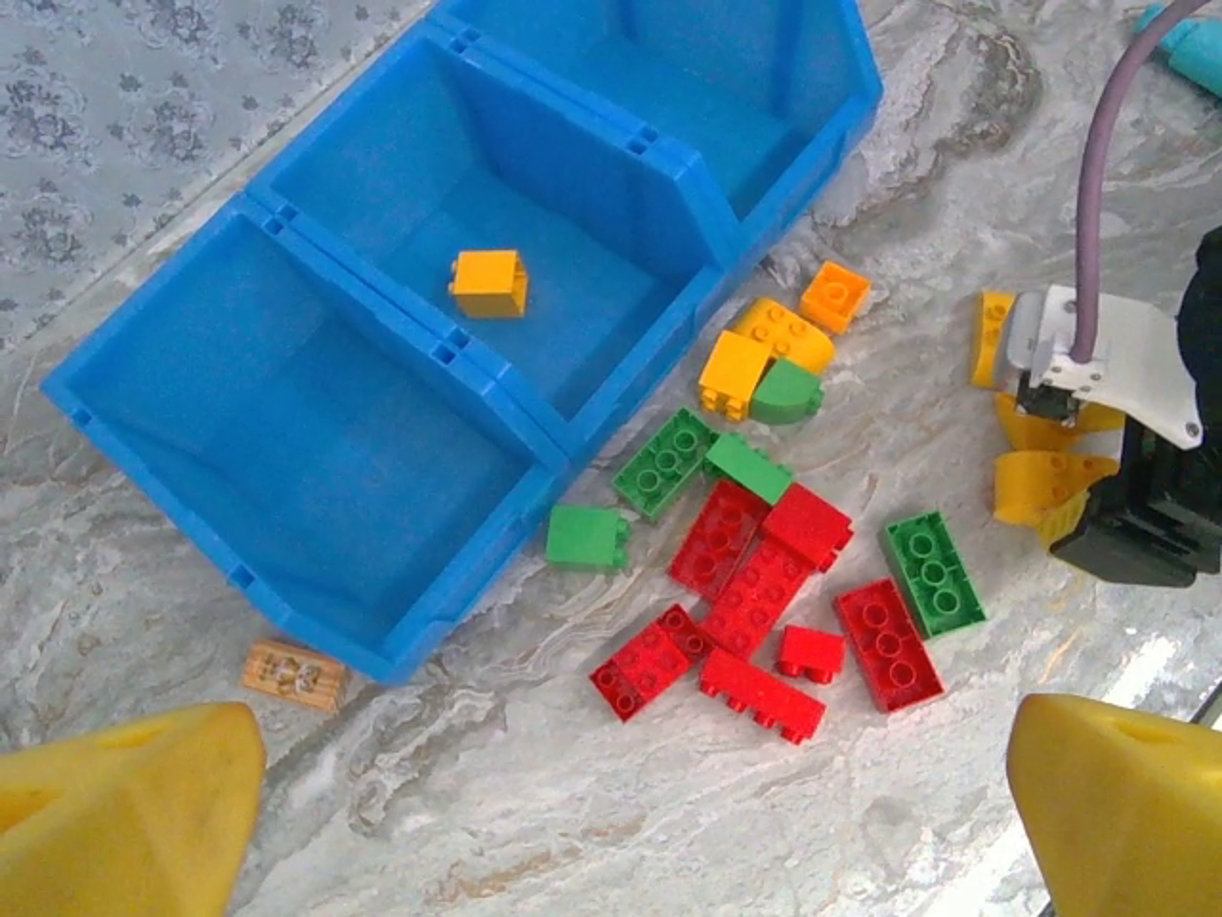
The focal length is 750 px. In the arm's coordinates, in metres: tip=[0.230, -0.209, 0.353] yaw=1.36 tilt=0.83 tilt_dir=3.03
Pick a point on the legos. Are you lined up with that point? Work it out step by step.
Legos: pixel (764, 575)
Going straight down, the gripper lands at: (703, 750)
Error right in the image ~ 0.038 m
Error up in the image ~ 0.090 m
Image right, in the arm's axes = (cos(yaw), sin(yaw)) = (cos(1.36), sin(1.36)) = (0.209, 0.978)
Image up, in the arm's axes = (-sin(yaw), cos(yaw)) = (-0.978, 0.209)
Move = error right * image right + error up * image up = 0.038 * (0.209, 0.978) + 0.090 * (-0.978, 0.209) = (-0.080, 0.056) m
Target = tip + move = (0.230, -0.209) + (-0.080, 0.056) = (0.150, -0.153) m
Length of the move = sqrt((-0.080)**2 + 0.056**2) = 0.098 m
Lined up (within 0.02 m)? 0.098 >= 0.02, so no
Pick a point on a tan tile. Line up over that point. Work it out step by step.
Tan tile: pixel (293, 671)
Going straight down, the gripper lands at: (703, 750)
Error right in the image ~ -0.233 m
Error up in the image ~ 0.043 m
Image right, in the arm's axes = (cos(yaw), sin(yaw)) = (cos(1.36), sin(1.36)) = (0.209, 0.978)
Image up, in the arm's axes = (-sin(yaw), cos(yaw)) = (-0.978, 0.209)
Move = error right * image right + error up * image up = -0.233 * (0.209, 0.978) + 0.043 * (-0.978, 0.209) = (-0.091, -0.219) m
Target = tip + move = (0.230, -0.209) + (-0.091, -0.219) = (0.139, -0.428) m
Length of the move = sqrt((-0.091)**2 + (-0.219)**2) = 0.237 m
Lined up already (within 0.02 m)? 0.237 >= 0.02, so no
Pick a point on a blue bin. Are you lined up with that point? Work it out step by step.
Blue bin: pixel (323, 440)
Going straight down, the gripper lands at: (703, 750)
Error right in the image ~ -0.239 m
Error up in the image ~ 0.189 m
Image right, in the arm's axes = (cos(yaw), sin(yaw)) = (cos(1.36), sin(1.36)) = (0.209, 0.978)
Image up, in the arm's axes = (-sin(yaw), cos(yaw)) = (-0.978, 0.209)
Move = error right * image right + error up * image up = -0.239 * (0.209, 0.978) + 0.189 * (-0.978, 0.209) = (-0.235, -0.194) m
Target = tip + move = (0.230, -0.209) + (-0.235, -0.194) = (-0.005, -0.403) m
Length of the move = sqrt((-0.235)**2 + (-0.194)**2) = 0.305 m
Lined up (within 0.02 m)? 0.305 >= 0.02, so no
